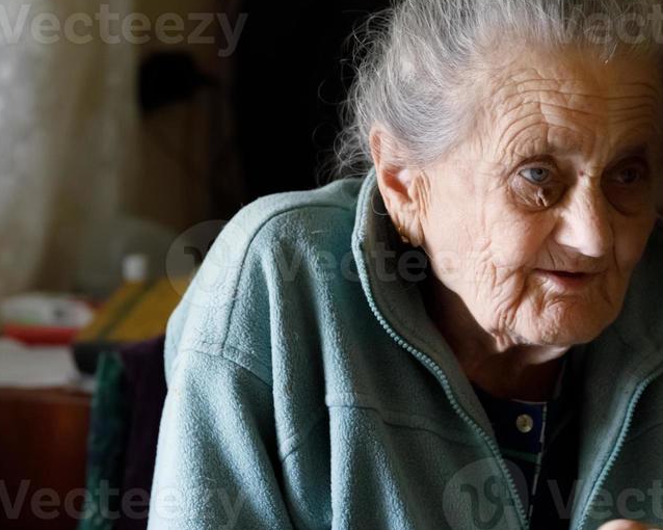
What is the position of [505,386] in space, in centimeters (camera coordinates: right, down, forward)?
(15, 11, 126)

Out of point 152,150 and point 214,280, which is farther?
point 152,150

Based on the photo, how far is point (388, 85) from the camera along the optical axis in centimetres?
123

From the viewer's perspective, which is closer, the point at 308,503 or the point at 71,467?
the point at 308,503

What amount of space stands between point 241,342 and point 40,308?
1000 mm

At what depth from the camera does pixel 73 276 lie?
2.36 m

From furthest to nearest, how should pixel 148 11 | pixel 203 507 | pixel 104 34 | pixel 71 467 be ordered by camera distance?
pixel 148 11 → pixel 104 34 → pixel 71 467 → pixel 203 507

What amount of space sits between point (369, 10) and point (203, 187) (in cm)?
54

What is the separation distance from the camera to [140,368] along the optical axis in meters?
1.48

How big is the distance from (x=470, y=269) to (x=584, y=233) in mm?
109

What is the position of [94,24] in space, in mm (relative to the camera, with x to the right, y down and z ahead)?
(-380, -386, 2341)

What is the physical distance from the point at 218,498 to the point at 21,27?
1.25m

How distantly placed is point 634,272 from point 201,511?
1.47 feet

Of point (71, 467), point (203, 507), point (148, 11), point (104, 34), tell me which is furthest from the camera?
point (148, 11)

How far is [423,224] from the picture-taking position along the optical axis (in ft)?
3.96

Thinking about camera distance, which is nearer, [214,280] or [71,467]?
[214,280]

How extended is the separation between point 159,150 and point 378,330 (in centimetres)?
174

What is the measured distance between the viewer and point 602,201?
1.11 meters

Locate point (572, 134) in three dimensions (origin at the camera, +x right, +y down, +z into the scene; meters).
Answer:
(0.19, -0.10, 1.10)

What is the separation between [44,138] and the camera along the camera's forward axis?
2.21 meters

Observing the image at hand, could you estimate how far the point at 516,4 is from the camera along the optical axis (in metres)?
1.13

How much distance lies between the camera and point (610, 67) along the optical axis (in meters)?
1.12

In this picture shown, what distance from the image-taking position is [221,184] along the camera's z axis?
9.82 feet
